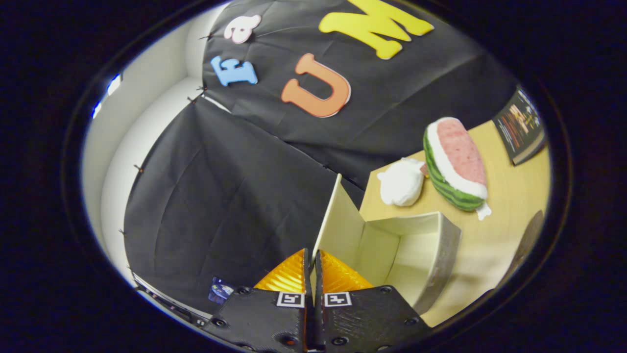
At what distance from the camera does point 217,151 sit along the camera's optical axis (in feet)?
2.82

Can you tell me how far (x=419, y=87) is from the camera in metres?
0.39

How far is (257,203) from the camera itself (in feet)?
2.94

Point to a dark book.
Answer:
(521, 125)

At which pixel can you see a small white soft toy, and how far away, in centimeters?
(402,182), 42.9 centimeters

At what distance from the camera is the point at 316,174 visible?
1.00 metres

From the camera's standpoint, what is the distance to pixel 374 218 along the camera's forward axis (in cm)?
58.6

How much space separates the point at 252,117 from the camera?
0.90m

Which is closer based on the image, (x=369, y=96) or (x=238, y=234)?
(x=369, y=96)

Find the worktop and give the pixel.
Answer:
[509,206]

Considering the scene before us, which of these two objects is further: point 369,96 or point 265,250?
point 265,250

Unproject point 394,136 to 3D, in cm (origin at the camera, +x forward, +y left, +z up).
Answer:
(65.8, -36.0, 23.1)

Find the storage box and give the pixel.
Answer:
[431, 255]

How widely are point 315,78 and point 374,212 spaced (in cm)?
70.6

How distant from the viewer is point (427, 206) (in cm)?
39.2

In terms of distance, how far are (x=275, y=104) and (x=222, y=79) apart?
0.43 metres

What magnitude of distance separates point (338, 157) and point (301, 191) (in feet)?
1.08

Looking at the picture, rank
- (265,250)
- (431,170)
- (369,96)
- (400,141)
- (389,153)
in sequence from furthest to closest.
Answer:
(265,250)
(389,153)
(400,141)
(369,96)
(431,170)

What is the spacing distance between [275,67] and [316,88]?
246mm

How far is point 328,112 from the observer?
0.70m

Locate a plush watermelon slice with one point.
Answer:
(456, 164)

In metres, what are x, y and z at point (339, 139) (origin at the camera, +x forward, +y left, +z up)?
(0.820, -0.113, 0.245)
